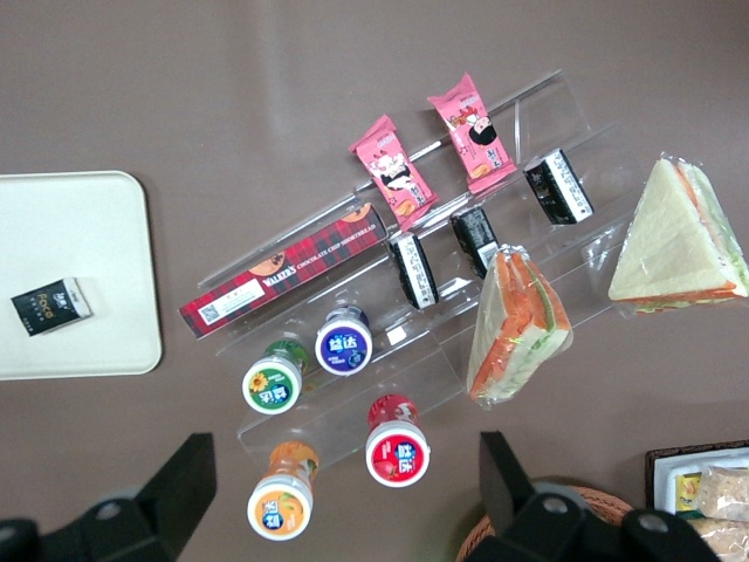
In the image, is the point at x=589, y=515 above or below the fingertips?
Below

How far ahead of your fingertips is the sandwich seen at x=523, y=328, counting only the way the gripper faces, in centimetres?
20.1 cm

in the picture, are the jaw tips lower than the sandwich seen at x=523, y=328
Yes

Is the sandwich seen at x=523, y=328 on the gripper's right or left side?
Right

